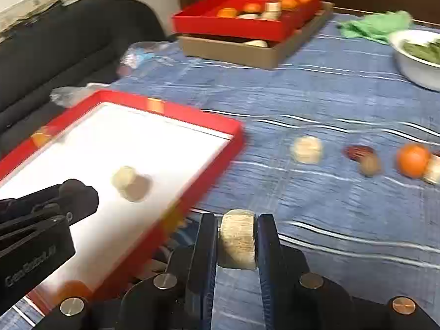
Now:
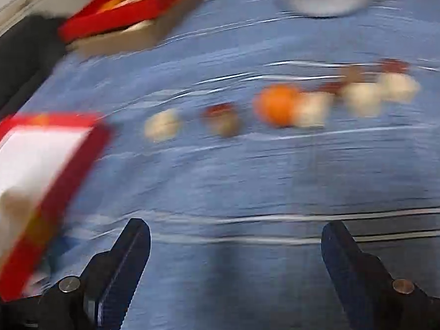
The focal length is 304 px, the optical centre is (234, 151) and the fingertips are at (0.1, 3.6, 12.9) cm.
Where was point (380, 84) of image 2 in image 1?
out of view
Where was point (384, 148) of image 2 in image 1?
out of view
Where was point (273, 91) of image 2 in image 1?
[410, 148]
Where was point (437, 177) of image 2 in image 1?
out of view
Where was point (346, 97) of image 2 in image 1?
out of view
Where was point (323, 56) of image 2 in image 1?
[434, 126]
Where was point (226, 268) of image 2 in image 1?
[379, 279]
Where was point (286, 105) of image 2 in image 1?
[422, 162]
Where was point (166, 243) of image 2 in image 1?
[324, 253]
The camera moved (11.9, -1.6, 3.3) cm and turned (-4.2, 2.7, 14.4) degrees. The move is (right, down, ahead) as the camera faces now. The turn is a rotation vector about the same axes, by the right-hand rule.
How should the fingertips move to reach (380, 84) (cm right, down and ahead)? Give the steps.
Match in image 1: out of view, so can't triangulate
Depth by eye ≈ 21.5 cm
Right of the camera ≈ 11.5 cm
Down from the camera ≈ -5.3 cm
Offset = (right, down, depth) - fingertips = (11.5, -5.3, 21.5) - (0.1, 3.6, 12.9) = (11.4, -8.9, 8.6) cm
Is that point where the fingertips would close? no
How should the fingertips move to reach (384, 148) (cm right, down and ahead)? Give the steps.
Match in image 1: out of view, so can't triangulate
Depth by eye ≈ 18.8 cm
Right of the camera ≈ 10.2 cm
Down from the camera ≈ -0.2 cm
Offset = (right, down, depth) - fingertips = (10.2, -0.2, 18.8) - (0.1, 3.6, 12.9) = (10.1, -3.8, 5.9) cm
Is that point where the fingertips would close? no
